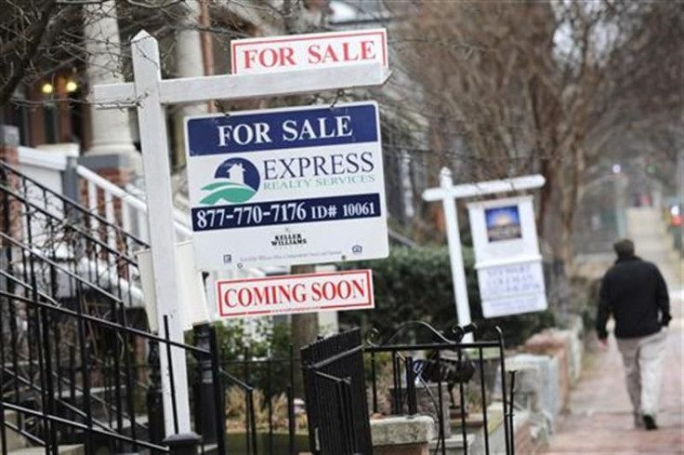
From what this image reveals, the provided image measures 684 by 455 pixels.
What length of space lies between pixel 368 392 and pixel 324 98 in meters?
2.65

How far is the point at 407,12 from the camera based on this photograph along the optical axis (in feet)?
106

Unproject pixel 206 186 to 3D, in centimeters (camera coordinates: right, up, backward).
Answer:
(-70, 21, -1421)

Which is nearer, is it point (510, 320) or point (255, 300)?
point (255, 300)

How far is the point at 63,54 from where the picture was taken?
20.1 m

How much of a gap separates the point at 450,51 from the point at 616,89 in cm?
2606

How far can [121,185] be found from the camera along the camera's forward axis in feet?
95.3

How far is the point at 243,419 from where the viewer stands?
821 inches

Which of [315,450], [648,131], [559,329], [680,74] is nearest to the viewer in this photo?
[315,450]

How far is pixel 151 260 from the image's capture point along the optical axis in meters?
14.2

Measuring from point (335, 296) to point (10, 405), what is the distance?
1.76 metres

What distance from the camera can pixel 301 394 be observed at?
22469 mm

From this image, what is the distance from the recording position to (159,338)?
13305 millimetres

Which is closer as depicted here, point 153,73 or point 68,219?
point 153,73

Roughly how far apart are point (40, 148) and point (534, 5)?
17.0 m

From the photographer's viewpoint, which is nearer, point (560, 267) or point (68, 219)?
point (68, 219)

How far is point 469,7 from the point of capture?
1083 inches

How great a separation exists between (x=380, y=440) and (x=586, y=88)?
117ft

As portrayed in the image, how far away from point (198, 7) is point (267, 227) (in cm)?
454

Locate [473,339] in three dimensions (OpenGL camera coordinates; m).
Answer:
(1.28, -1.09, -26.94)

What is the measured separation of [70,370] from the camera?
59.9 ft

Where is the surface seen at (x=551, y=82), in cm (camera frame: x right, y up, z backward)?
(365, 253, -4812)

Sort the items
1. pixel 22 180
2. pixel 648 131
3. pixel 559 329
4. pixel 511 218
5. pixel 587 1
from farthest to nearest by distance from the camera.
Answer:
pixel 648 131 → pixel 587 1 → pixel 559 329 → pixel 511 218 → pixel 22 180
